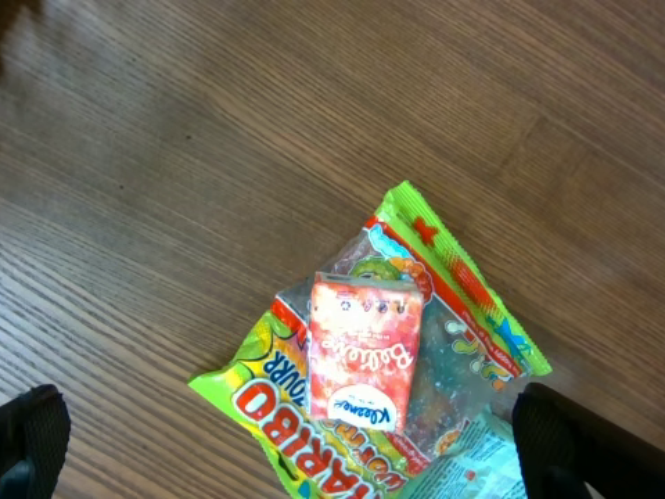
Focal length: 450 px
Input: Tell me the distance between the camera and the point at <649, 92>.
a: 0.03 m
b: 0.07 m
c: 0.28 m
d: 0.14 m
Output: c
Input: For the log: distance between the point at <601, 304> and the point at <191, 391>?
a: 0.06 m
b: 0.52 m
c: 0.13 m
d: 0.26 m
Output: d
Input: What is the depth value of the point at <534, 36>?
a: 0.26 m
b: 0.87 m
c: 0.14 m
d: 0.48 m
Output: a
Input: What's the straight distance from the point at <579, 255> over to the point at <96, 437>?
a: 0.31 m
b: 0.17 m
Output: a
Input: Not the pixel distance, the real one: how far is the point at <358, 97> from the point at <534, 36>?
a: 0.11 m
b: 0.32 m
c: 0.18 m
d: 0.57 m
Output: a
